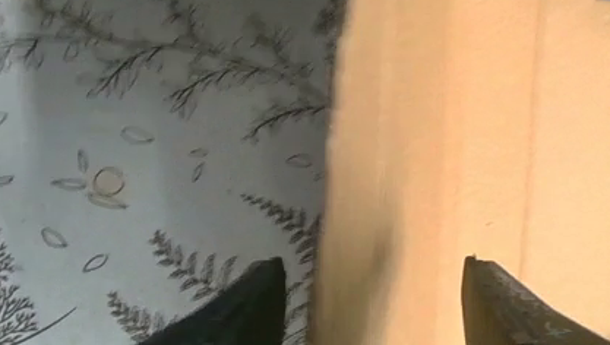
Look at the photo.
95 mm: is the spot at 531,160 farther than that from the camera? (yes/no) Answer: Yes.
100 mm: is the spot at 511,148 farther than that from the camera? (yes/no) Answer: Yes.
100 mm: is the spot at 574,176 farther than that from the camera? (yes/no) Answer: Yes.
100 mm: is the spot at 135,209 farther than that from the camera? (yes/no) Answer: Yes.
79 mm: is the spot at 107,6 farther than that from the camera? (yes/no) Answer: Yes.
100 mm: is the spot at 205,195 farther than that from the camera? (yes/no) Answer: Yes.
